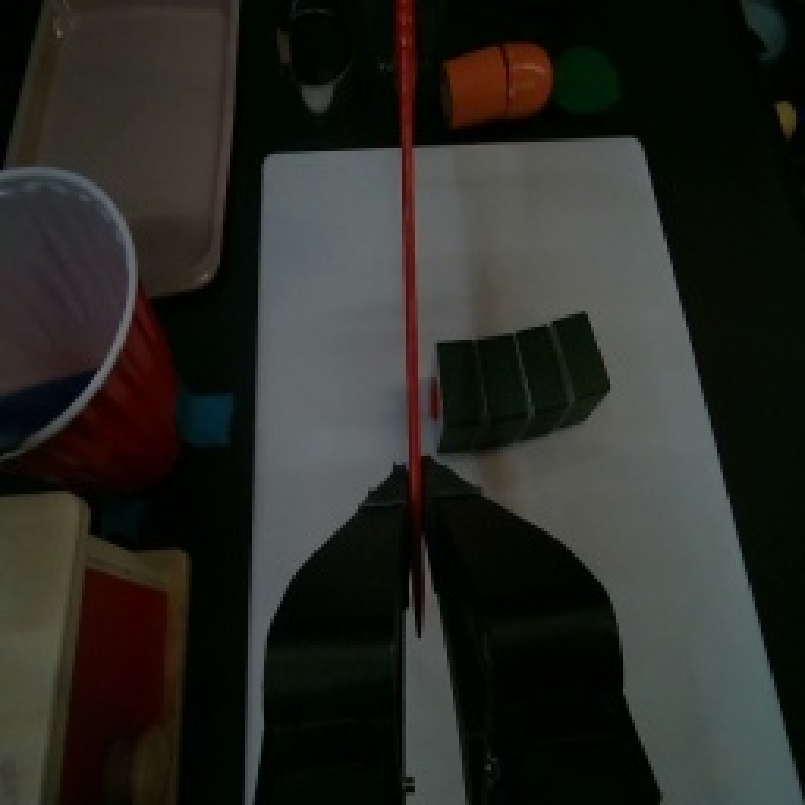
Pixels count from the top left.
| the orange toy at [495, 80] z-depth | 32.1 centimetres |
